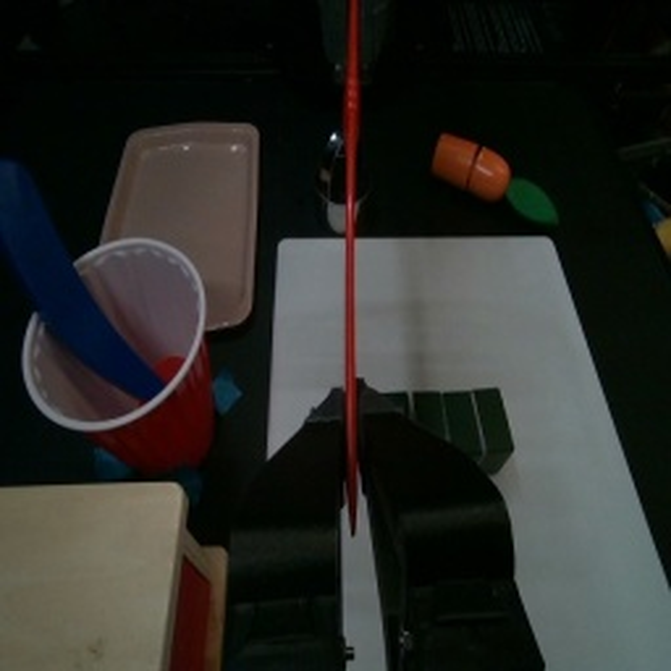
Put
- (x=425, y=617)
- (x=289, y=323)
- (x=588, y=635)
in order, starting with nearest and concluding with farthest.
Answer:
(x=425, y=617) < (x=588, y=635) < (x=289, y=323)

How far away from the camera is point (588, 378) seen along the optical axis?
0.35 meters

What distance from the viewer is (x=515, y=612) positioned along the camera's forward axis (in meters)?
0.07

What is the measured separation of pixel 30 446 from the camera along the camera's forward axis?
0.33 meters

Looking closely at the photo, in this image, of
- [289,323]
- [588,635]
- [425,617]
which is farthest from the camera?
[289,323]

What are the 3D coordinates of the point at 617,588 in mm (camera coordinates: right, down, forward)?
(197, 129, 280)

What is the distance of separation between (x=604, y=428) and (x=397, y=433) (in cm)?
31.6

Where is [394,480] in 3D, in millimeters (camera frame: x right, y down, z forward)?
(12, 21, 83)

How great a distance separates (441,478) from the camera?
8.1 cm

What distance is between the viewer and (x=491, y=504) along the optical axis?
74 millimetres

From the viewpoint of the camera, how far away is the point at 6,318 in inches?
15.20

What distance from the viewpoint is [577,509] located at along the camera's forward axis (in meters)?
0.30

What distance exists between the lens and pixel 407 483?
0.08 metres

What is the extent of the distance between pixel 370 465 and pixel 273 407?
9.77 inches

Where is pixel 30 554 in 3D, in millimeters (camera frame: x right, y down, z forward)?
(-145, 75, 189)

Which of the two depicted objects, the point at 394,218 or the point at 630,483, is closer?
the point at 630,483

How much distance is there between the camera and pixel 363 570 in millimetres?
281

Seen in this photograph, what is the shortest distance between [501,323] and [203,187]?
0.34m

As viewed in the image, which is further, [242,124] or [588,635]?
[242,124]

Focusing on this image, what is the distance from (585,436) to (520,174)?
25.0 centimetres

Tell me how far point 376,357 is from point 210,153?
284 mm

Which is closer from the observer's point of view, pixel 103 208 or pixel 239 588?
pixel 239 588

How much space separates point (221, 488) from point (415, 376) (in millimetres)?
175
